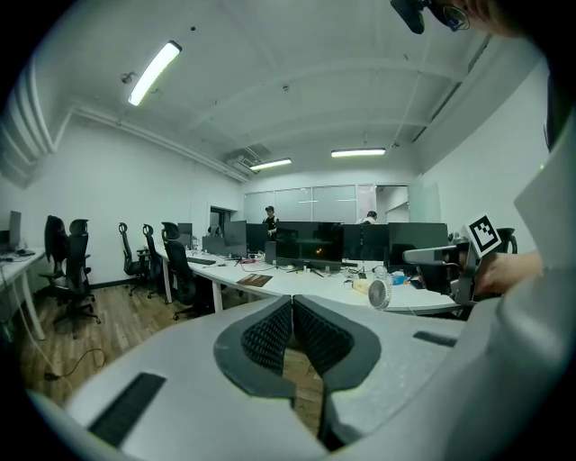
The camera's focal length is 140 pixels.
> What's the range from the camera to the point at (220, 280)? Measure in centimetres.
Looks like 97.2 cm.
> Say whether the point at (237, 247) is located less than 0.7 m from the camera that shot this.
No
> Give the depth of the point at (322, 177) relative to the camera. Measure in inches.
Somewhere near 144.3 in.
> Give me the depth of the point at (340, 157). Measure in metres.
The depth is 3.469 m.
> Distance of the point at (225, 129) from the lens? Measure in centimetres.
Maybe 267.4 cm.
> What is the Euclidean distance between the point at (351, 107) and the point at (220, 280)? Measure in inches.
Somewhere around 144.8 in.
